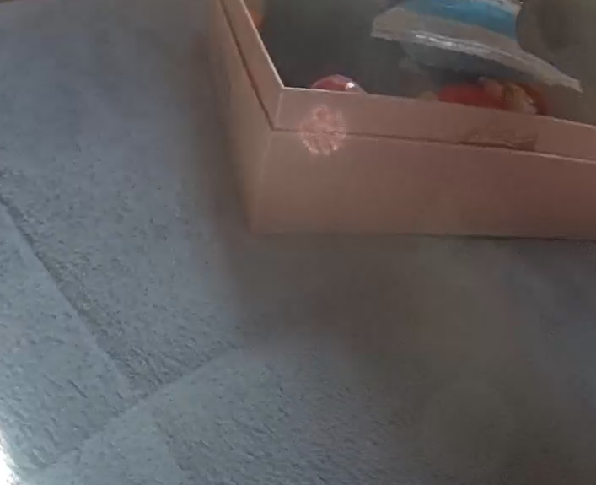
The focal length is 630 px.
Q1. Between the spot at pixel (86, 370) and the spot at pixel (298, 310), what's closest to the camera? Use a full sentence.
A1. Between the spot at pixel (86, 370) and the spot at pixel (298, 310), the one that comes first in depth is the spot at pixel (86, 370).

Q2. Tell me how far into the scene the spot at pixel (233, 175) sits, measured from the camera. Round it. Use a full sentence.
A2. Relative to the camera, the spot at pixel (233, 175) sits at a depth of 28 cm.

Q3. What distance is there between the box at (440, 180) and the spot at pixel (233, 175)? Round it. Use a full sentence.
A3. The straight-line distance between the box at (440, 180) and the spot at pixel (233, 175) is 9 cm.

